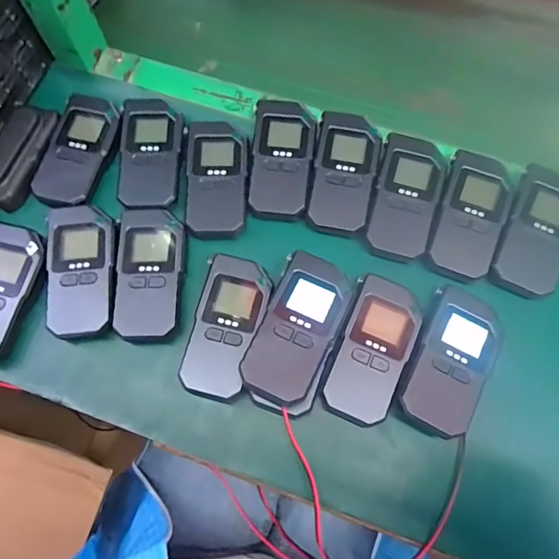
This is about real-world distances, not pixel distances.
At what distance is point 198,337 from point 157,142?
192 mm

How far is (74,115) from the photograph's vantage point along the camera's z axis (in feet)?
1.48

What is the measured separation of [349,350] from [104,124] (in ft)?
1.02

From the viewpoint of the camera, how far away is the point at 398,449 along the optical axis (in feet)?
1.21

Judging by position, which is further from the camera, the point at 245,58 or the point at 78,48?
the point at 245,58

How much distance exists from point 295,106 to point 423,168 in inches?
5.24

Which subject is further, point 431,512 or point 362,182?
point 362,182

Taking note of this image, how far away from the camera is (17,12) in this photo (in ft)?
1.39

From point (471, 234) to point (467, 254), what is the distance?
0.063 feet

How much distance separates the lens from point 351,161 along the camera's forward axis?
0.43 metres

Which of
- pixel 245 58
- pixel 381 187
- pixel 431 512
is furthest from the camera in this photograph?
pixel 245 58

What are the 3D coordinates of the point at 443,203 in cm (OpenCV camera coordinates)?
(14.6, -6.7, 41.7)

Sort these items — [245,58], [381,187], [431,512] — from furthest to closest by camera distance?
[245,58] > [381,187] > [431,512]

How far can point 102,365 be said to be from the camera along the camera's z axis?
0.39 meters

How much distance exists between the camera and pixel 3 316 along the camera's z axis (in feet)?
1.26

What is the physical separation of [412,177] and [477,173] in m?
0.06

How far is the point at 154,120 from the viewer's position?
0.45 metres

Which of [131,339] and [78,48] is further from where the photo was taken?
[78,48]

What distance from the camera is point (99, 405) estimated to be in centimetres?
38.3

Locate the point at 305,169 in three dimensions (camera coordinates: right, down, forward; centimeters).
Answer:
(2.4, -10.1, 42.8)

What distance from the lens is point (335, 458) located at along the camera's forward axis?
369 mm

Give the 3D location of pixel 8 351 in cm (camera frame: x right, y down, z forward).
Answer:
(-22.9, 6.1, 39.6)

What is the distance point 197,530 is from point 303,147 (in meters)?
0.39
